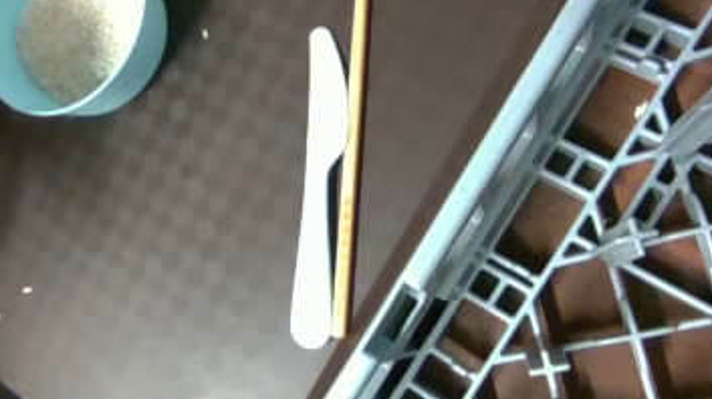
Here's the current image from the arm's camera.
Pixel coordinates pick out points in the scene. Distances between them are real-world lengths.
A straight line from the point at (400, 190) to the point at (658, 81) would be 12.7 cm long.
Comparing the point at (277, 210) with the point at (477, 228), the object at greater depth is the point at (277, 210).
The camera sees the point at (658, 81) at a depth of 32.0 cm.
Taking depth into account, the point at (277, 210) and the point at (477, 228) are 12.4 cm apart.
